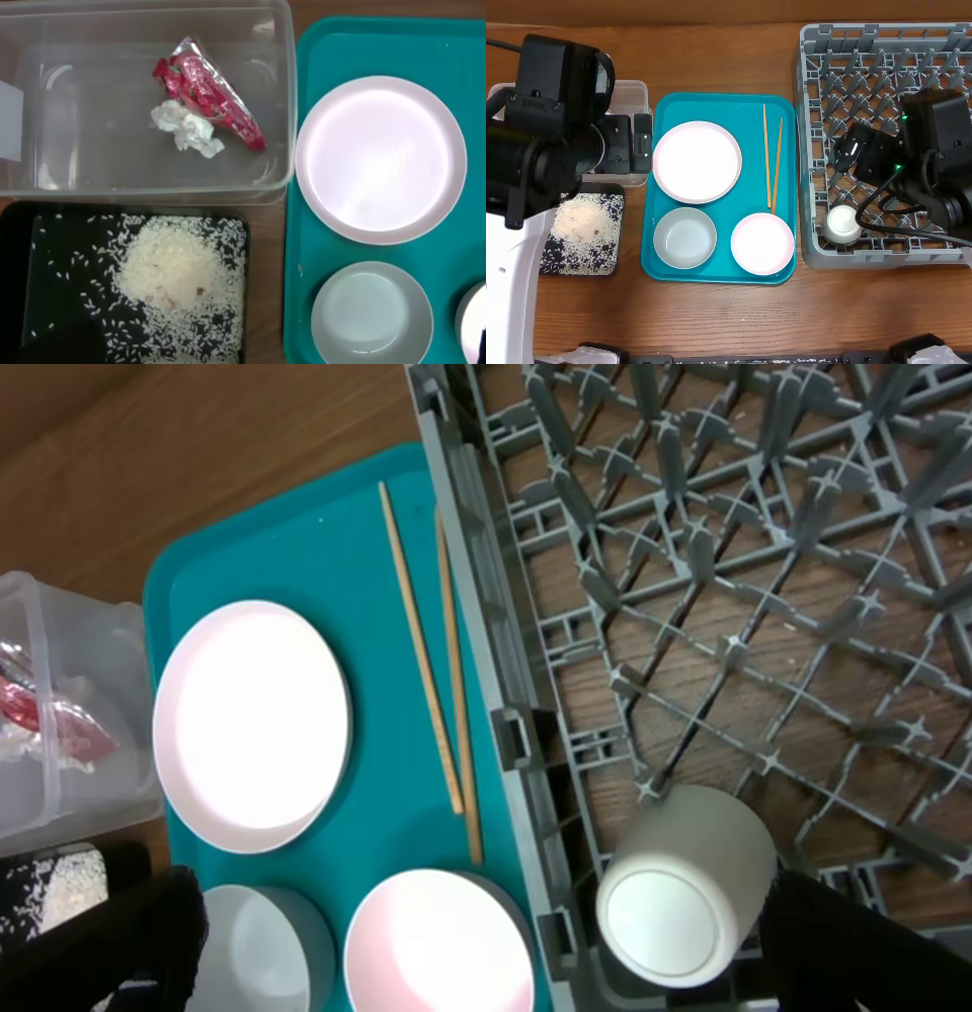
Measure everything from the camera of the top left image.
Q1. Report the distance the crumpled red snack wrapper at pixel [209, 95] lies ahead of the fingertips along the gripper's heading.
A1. Still 0.324 m.

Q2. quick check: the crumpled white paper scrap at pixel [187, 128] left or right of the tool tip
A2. From what I can see, left.

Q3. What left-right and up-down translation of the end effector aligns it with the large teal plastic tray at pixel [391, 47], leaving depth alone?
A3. Approximately 0.113 m to the right and 0.030 m up.

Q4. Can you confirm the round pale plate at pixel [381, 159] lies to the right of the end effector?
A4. Yep

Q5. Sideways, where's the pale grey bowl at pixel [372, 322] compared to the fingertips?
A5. 0.084 m to the right, roughly.

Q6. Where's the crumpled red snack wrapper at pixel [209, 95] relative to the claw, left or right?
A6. The answer is left.

